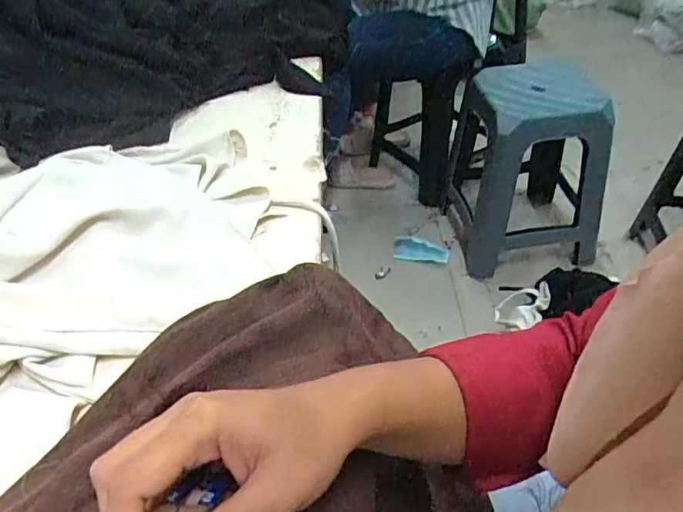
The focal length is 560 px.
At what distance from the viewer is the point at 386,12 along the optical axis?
121.7 cm

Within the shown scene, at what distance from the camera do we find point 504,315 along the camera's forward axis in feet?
3.387

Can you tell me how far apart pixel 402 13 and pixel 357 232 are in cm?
55.8

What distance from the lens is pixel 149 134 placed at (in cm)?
70.0

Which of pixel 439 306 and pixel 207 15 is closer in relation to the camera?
pixel 207 15

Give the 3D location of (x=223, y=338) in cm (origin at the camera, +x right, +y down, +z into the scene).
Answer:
(-8.1, 5.7, 38.7)

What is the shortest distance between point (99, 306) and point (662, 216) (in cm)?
148.6

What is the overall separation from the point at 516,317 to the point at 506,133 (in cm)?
46.5

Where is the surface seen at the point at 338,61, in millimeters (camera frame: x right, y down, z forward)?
(-5, -392, 1133)

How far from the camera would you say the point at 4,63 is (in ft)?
2.116

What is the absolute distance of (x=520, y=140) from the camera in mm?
1293

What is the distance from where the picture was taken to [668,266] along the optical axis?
0.213 m

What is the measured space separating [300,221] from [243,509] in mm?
345

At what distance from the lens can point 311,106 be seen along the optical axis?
0.707 metres

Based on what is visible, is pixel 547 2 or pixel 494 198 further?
pixel 547 2

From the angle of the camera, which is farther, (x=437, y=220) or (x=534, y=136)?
(x=437, y=220)

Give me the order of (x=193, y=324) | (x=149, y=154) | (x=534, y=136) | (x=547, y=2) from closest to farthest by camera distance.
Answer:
1. (x=193, y=324)
2. (x=149, y=154)
3. (x=534, y=136)
4. (x=547, y=2)

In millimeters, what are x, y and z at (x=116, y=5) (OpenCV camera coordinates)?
(-285, -318, 715)

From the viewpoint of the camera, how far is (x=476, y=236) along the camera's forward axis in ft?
4.822

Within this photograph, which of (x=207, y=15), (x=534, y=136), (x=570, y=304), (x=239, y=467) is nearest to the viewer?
(x=239, y=467)

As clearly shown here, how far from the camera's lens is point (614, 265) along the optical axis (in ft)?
4.996

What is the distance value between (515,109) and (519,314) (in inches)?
19.68

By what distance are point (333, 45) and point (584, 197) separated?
751 mm
